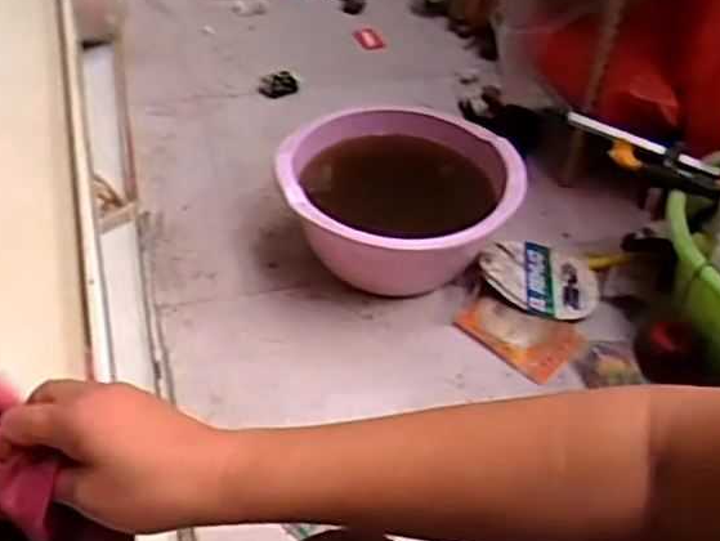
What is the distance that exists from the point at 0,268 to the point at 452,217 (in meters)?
0.910

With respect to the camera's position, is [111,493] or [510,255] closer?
[111,493]

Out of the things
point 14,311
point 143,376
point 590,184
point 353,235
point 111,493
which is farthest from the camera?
point 590,184

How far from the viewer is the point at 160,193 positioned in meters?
1.474

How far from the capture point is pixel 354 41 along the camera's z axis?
194.8 centimetres

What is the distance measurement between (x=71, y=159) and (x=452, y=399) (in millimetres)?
672

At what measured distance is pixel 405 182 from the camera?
1.405 metres

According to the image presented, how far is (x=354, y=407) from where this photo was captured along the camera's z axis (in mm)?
1199

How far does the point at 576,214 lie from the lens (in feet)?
4.985

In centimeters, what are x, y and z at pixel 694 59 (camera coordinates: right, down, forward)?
(54.0, -33.9, 133.0)

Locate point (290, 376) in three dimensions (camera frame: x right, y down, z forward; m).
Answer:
(-0.103, 0.157, 1.207)

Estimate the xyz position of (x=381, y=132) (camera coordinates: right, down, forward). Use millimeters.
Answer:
(38, -242, 1431)

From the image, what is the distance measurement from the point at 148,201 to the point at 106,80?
10.30 inches

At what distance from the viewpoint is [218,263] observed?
1370 millimetres

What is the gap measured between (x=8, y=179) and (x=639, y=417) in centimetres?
56.1

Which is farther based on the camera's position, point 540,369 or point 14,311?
point 540,369

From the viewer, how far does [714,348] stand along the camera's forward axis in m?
1.219

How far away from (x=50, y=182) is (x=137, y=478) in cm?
42.2

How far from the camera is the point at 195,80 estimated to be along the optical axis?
5.684 ft

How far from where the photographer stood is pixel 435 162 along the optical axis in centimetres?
140.6

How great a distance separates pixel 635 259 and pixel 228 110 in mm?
874

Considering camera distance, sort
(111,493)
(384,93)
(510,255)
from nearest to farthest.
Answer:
1. (111,493)
2. (510,255)
3. (384,93)

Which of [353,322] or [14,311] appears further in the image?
[353,322]
